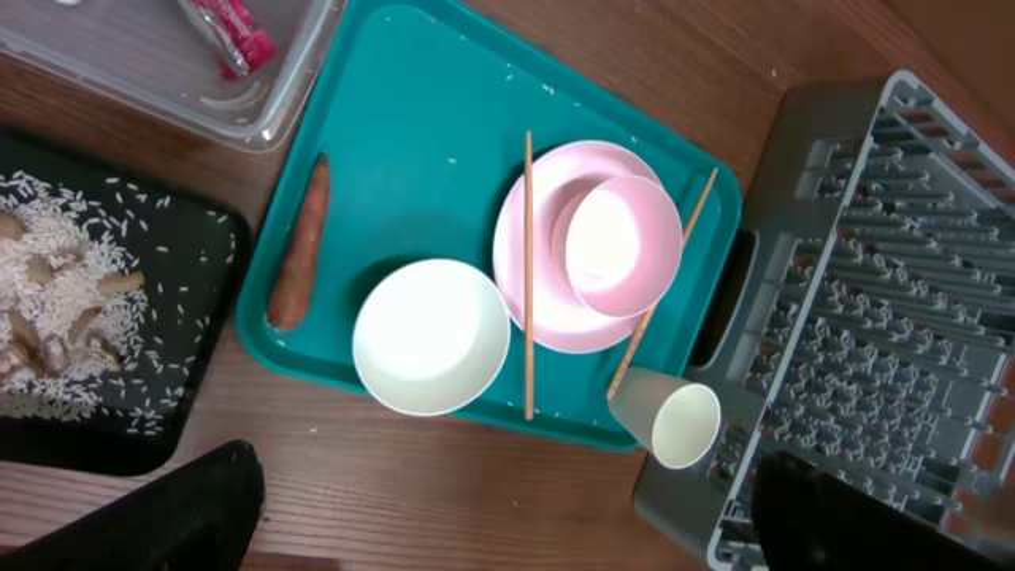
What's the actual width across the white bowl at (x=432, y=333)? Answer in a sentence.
The real width of the white bowl at (x=432, y=333) is roughly 4.6 inches.
